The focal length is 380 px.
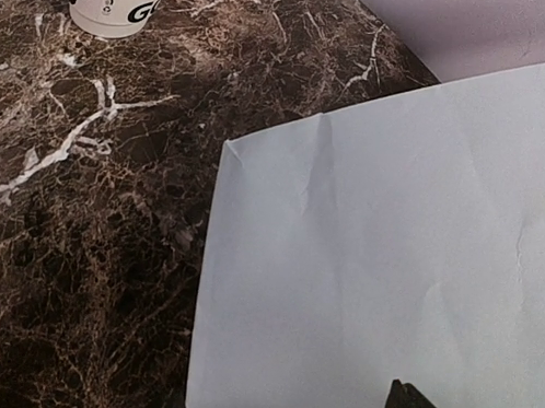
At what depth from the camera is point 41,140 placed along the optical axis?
177 millimetres

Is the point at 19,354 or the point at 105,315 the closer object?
the point at 19,354

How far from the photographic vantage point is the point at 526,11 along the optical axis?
406mm

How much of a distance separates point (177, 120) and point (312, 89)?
133 millimetres

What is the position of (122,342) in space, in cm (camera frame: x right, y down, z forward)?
(-7.3, 6.6, 16.3)

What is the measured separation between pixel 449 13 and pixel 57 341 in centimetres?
60.0

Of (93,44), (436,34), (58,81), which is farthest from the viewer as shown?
(436,34)

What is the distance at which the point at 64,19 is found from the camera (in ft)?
0.69

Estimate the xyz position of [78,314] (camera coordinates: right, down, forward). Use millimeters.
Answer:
(-92, 52, 157)

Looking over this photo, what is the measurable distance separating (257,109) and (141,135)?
92 millimetres

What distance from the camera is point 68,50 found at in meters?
0.20

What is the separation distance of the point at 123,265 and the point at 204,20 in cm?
20.8

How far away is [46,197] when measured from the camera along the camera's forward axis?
169mm

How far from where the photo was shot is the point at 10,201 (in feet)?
0.52

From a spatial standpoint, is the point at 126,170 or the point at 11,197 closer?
the point at 11,197

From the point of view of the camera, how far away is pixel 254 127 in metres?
0.26

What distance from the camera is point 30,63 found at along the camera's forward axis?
7.40 inches

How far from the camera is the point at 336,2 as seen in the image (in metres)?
0.41

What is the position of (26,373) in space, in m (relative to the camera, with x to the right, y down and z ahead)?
(-0.112, 0.076, 0.133)

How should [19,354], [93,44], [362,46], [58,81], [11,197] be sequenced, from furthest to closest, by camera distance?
[362,46] > [93,44] > [58,81] > [11,197] > [19,354]

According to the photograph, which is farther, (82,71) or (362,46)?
(362,46)

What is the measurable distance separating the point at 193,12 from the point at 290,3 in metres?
0.13
